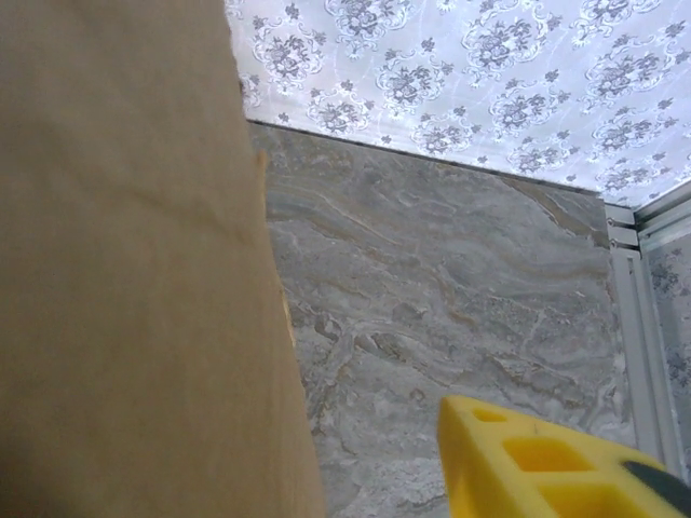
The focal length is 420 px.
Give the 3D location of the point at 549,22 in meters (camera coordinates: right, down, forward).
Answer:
(0.158, -0.186, 0.327)

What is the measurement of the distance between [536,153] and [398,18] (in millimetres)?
230

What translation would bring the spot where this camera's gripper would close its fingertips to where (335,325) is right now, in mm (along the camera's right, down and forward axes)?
(-12, 27, 310)

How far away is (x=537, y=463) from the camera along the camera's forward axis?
0.238ft

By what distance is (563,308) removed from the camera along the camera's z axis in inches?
18.00

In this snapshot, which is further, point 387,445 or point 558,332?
point 558,332

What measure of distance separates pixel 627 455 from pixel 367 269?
367 millimetres

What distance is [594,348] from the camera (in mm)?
447

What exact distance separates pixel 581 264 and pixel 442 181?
18.7cm

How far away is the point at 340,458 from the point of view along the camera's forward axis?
1.190 feet

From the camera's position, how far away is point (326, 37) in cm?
36.1

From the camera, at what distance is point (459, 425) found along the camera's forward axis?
7.8cm

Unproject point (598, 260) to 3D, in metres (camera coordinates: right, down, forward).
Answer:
(0.294, 0.001, 0.489)

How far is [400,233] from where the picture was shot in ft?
1.481

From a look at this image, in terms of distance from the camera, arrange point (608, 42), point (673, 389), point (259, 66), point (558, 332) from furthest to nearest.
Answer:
point (673, 389)
point (558, 332)
point (259, 66)
point (608, 42)

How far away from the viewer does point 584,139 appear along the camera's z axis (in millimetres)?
444

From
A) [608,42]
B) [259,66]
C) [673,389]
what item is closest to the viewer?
[608,42]

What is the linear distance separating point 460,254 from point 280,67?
0.263 m

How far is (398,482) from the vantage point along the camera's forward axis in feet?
1.196

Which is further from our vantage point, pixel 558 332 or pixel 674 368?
pixel 674 368

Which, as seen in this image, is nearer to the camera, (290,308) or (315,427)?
(315,427)

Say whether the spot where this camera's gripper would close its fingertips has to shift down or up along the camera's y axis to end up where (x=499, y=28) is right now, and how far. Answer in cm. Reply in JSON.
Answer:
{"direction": "up", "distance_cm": 22.1}

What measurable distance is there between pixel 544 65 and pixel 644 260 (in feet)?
1.036

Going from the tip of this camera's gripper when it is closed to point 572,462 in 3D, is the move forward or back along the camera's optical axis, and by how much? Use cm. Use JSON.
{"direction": "back", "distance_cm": 2.6}

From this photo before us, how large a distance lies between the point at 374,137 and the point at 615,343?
34.9 cm

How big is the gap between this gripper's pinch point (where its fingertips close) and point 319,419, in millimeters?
298

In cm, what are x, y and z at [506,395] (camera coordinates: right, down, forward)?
(15.7, 13.3, 41.1)
